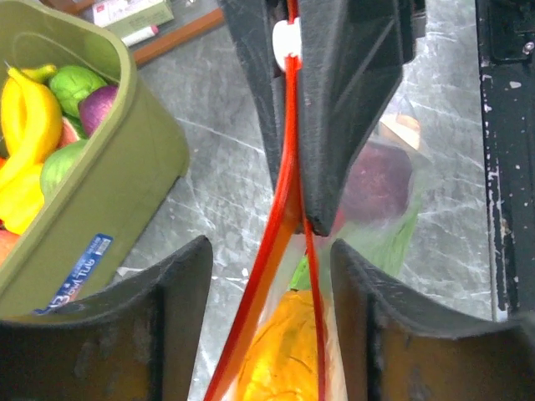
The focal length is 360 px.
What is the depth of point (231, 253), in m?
0.422
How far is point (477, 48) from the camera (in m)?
0.431
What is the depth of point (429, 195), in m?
0.391
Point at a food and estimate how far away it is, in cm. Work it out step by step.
Location: (75, 81)
Edge pixels: (60, 103), (89, 69)
Size in pixels = √((89 − 60)² + (103 − 69)²) = 45 px
Actual size ≈ 5.7 cm
Distance = focal length × actual size ÷ size in pixels = 360 × 5.7 ÷ 45 = 45.6 cm
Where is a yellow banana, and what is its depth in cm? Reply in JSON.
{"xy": [13, 112], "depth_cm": 44.5}
